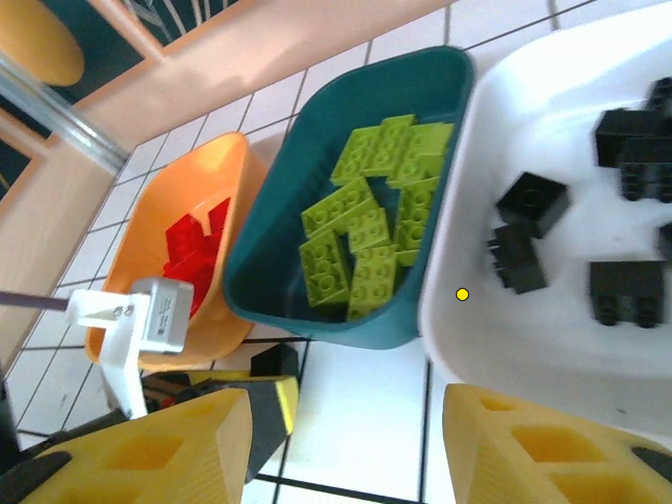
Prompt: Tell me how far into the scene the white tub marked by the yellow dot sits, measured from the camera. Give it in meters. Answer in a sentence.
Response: The camera is 0.236 m from the white tub marked by the yellow dot.

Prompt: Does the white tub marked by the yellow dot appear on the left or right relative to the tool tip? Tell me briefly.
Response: Going by the photo, right.

